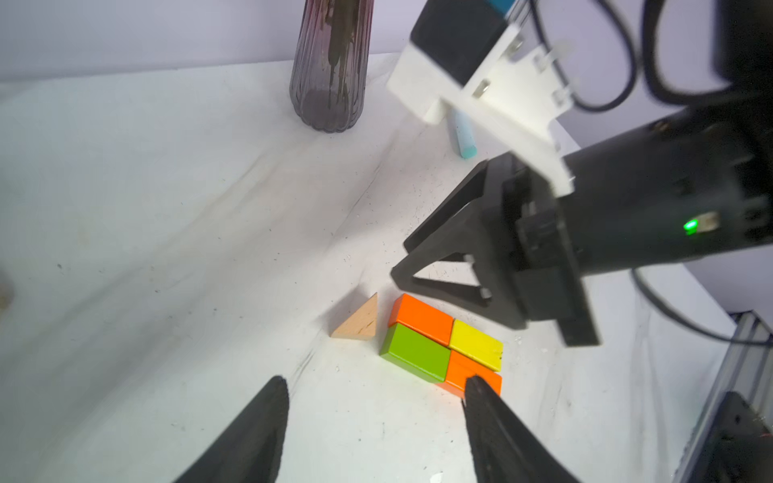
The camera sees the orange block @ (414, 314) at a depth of 28 centimeters.
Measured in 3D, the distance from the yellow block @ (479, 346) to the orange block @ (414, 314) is 8 centimeters.
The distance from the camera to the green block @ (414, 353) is 26 centimeters.
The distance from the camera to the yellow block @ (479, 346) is 28 centimeters.
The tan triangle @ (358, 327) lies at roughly 26 centimeters from the camera.
